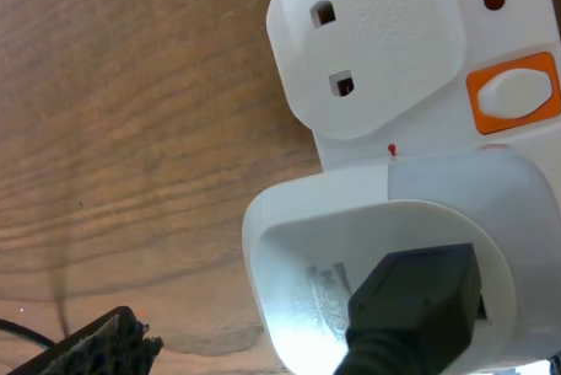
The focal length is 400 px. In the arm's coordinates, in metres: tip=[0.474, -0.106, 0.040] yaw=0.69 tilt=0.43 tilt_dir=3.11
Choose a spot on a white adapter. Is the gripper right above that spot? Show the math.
White adapter: pixel (306, 257)
Spot straight below the gripper: (324, 327)
Error right in the picture ≈ -0.001 m
Error up in the picture ≈ 0.020 m
Picture right, in the arm's axes = (cos(yaw), sin(yaw)) = (cos(0.69), sin(0.69)) = (0.771, 0.637)
Picture up, in the arm's axes = (-sin(yaw), cos(yaw)) = (-0.637, 0.771)
Move = error right × picture right + error up × picture up = -0.001 × (0.771, 0.637) + 0.020 × (-0.637, 0.771) = (-0.014, 0.015) m
Target = tip + move = (0.474, -0.106) + (-0.014, 0.015) = (0.460, -0.091) m
Length of the move = √((-0.014)² + 0.015²) = 0.021 m
Lined up (within 0.02 m)? 0.021 ≥ 0.02, so no
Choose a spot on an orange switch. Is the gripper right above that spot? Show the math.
Orange switch: pixel (513, 90)
Spot straight below the gripper: (324, 327)
Error right in the picture ≈ 0.040 m
Error up in the picture ≈ 0.056 m
Picture right, in the arm's axes = (cos(yaw), sin(yaw)) = (cos(0.69), sin(0.69)) = (0.771, 0.637)
Picture up, in the arm's axes = (-sin(yaw), cos(yaw)) = (-0.637, 0.771)
Move = error right × picture right + error up × picture up = 0.040 × (0.771, 0.637) + 0.056 × (-0.637, 0.771) = (-0.005, 0.069) m
Target = tip + move = (0.474, -0.106) + (-0.005, 0.069) = (0.469, -0.037) m
Length of the move = √((-0.005)² + 0.069²) = 0.069 m
Lined up (within 0.02 m)? 0.069 ≥ 0.02, so no
